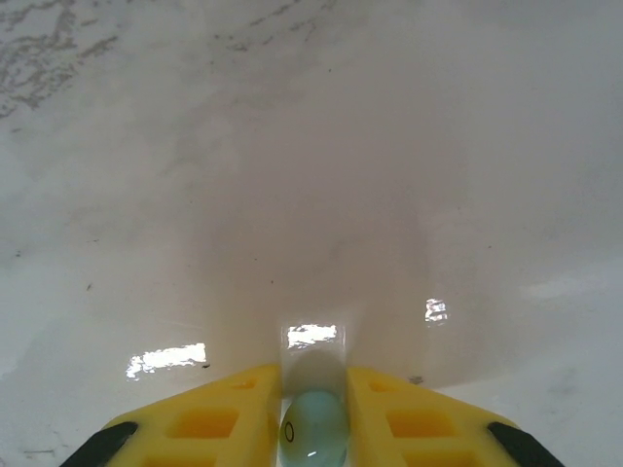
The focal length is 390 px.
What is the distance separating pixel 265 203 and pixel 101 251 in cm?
3.6

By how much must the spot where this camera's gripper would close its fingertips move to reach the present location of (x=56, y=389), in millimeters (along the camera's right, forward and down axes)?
(-63, 1, 2)

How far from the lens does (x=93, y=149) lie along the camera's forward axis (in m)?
0.072

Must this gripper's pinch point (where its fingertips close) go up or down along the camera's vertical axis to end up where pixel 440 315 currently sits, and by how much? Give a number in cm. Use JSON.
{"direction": "up", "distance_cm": 1.8}

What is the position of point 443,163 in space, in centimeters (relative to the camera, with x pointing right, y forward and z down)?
(2.5, 7.2, -1.4)

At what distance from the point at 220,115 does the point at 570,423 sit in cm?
11.1

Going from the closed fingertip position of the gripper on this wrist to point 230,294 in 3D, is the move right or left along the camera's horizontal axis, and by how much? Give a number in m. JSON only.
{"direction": "left", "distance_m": 0.018}

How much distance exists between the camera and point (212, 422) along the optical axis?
0.072m

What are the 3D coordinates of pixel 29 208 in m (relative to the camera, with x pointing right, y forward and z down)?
(-0.056, 0.076, -0.006)

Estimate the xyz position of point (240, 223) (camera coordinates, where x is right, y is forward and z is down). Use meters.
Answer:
(-0.014, 0.077, -0.003)

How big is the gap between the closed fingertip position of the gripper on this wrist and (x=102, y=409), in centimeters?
5.4

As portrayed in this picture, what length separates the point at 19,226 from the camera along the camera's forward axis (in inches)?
3.06

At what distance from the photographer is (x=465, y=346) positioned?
88mm

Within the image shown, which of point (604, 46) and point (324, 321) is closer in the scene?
point (604, 46)

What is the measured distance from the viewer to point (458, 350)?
8.9 cm

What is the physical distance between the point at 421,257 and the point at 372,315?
0.017 m

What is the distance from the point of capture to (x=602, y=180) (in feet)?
0.239

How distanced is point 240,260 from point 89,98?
0.041m

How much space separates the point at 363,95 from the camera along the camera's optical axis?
0.222 ft

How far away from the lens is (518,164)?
2.83 inches

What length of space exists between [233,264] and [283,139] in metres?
0.028

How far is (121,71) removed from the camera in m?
0.066

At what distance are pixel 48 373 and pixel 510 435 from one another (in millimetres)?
101

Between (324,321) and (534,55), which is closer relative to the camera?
(534,55)

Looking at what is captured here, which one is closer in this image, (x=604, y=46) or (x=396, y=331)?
(x=604, y=46)
